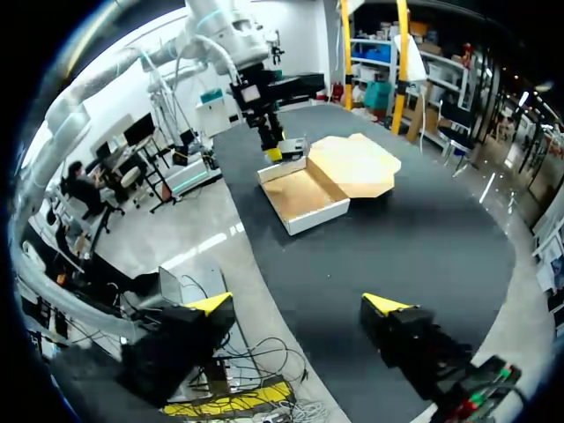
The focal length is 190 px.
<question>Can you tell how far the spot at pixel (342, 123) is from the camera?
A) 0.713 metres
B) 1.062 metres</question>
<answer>A</answer>
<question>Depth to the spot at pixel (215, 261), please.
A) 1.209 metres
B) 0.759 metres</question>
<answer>A</answer>
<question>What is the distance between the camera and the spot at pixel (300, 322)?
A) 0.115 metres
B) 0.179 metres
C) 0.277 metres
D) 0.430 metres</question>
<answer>C</answer>
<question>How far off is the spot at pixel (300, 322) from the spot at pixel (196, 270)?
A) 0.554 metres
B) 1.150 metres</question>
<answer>B</answer>
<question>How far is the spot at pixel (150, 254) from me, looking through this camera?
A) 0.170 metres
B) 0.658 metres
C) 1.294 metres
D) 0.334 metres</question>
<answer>C</answer>
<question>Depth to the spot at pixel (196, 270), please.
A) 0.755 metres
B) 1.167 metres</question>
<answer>B</answer>
